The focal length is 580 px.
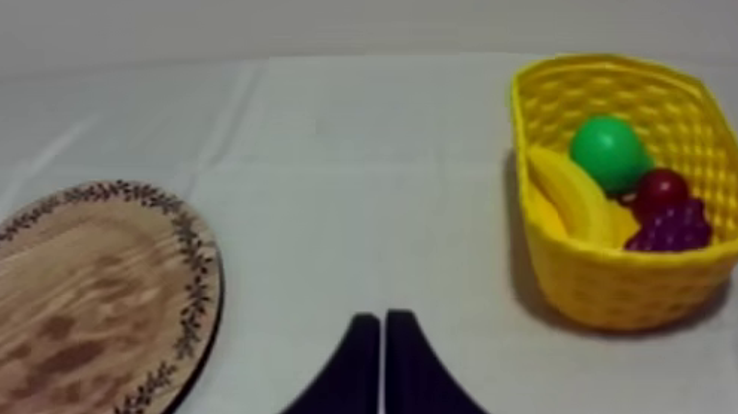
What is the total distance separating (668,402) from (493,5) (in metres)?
0.44

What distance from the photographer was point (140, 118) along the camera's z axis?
1.987 feet

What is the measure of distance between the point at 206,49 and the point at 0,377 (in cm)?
44.4

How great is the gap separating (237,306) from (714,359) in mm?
351

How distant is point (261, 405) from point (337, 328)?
0.255 feet

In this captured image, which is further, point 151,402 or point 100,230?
point 100,230

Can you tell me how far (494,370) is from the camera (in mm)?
365

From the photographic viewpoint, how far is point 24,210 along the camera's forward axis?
1.672 ft

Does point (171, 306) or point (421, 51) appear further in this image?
point (421, 51)

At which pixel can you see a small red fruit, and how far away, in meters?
(659,189), 0.408 meters

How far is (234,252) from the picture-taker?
459mm

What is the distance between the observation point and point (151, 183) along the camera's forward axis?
0.53 meters

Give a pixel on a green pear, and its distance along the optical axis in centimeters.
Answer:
(610,149), 43.1 centimeters

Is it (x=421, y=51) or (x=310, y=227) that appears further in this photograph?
(x=421, y=51)

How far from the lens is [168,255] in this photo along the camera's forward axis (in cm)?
45.3

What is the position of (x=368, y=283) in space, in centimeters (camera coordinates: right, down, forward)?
(-0.1, 5.7, 42.6)

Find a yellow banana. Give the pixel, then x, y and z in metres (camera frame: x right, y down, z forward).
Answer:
(566, 192), at (0.151, -0.011, 0.427)

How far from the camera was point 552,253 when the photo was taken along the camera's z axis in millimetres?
329

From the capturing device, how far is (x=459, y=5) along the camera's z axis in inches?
23.61

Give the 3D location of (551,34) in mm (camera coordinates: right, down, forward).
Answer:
(202, -192, 604)

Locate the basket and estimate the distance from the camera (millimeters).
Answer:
[633, 289], 320 millimeters
